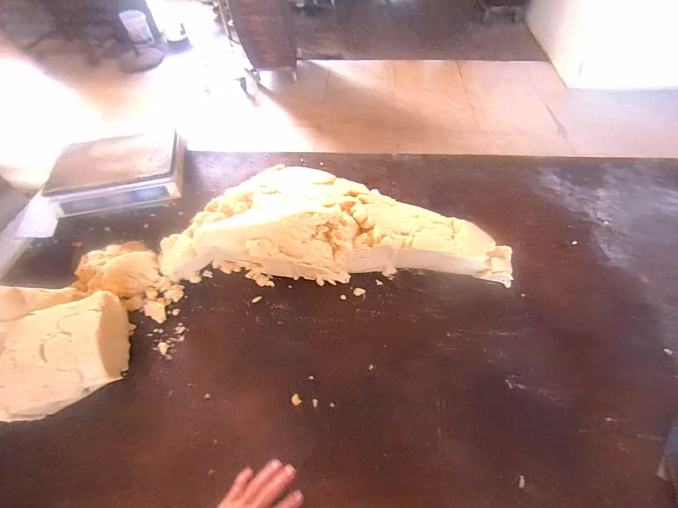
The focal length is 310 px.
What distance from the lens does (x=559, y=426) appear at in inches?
22.35

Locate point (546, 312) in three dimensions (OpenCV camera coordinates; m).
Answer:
(0.474, 0.133, 0.713)

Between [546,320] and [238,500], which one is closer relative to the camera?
[238,500]

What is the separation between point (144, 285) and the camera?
771 mm

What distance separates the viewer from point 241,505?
49.5 cm

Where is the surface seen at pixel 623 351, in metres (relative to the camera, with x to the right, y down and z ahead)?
(0.587, 0.201, 0.642)

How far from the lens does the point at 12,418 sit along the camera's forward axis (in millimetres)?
549

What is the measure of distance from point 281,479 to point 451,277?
21.77 inches

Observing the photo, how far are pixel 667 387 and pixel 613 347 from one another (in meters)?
0.114

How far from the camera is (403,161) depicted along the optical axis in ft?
3.500

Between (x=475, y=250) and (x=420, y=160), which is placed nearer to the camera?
(x=475, y=250)

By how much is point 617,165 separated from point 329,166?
0.911 metres

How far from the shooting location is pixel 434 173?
3.371ft

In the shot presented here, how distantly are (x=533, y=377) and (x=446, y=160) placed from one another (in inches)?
28.09

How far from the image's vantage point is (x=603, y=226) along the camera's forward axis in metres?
0.847

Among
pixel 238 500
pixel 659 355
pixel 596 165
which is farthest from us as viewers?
pixel 596 165

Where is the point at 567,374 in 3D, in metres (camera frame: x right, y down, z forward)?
(0.467, 0.246, 0.637)

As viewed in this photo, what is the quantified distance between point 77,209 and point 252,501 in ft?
3.013

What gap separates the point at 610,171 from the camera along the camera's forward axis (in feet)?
3.170

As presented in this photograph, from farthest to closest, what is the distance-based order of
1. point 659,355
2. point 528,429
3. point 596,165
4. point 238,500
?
point 596,165 → point 659,355 → point 528,429 → point 238,500

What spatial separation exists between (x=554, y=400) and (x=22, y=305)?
1.074 metres

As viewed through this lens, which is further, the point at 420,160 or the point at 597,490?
the point at 420,160

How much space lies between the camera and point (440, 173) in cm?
102.5
